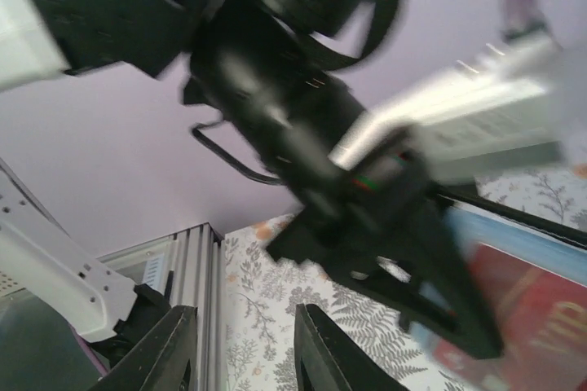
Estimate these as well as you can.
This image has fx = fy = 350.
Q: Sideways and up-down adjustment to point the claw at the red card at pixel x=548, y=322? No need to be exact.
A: right: 11 centimeters, down: 3 centimeters
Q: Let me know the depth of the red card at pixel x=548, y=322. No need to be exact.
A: approx. 13 centimeters
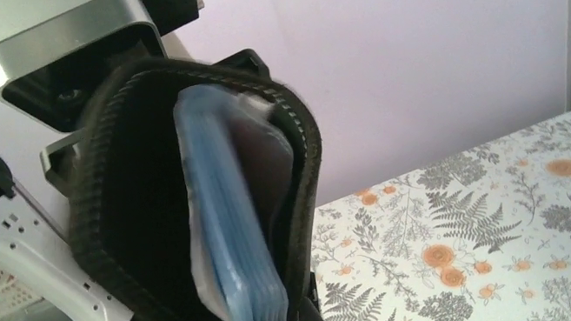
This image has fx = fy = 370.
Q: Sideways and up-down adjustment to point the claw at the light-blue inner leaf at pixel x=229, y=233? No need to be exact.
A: left: 1 centimeter, up: 3 centimeters
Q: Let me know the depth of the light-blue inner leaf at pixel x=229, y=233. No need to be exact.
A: approx. 8 centimeters
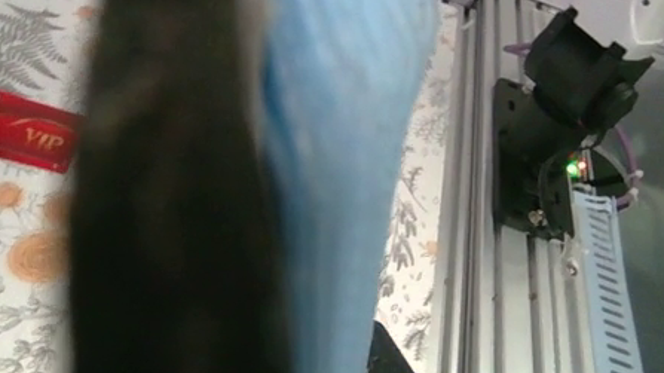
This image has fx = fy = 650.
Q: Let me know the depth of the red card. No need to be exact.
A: approx. 48 centimeters
